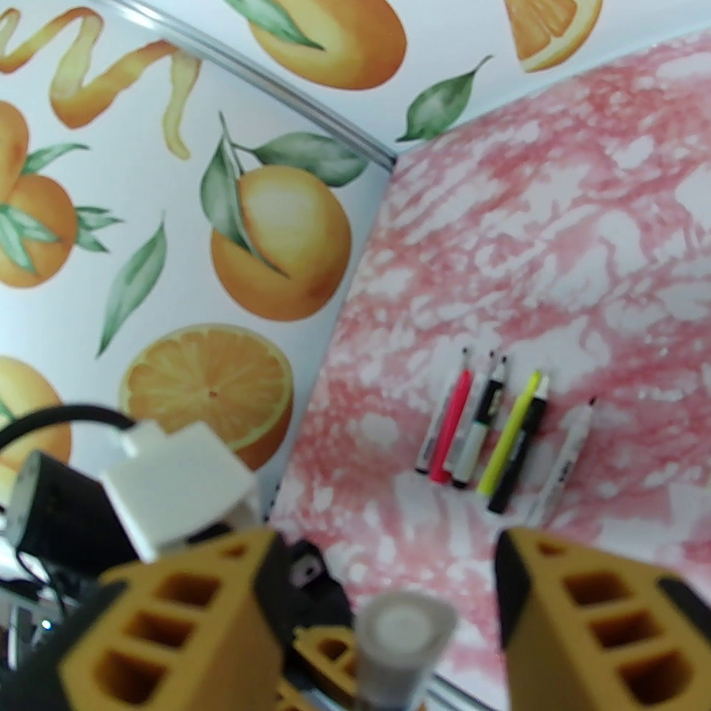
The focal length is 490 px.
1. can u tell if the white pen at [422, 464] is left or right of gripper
right
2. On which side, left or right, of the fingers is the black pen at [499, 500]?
right
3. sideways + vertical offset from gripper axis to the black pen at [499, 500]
3 inches right, then 9 inches down
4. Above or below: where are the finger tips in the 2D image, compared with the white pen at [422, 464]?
below
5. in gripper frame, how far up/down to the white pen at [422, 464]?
10 inches down
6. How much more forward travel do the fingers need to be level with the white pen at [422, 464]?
12 inches
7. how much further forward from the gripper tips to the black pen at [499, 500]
8 inches
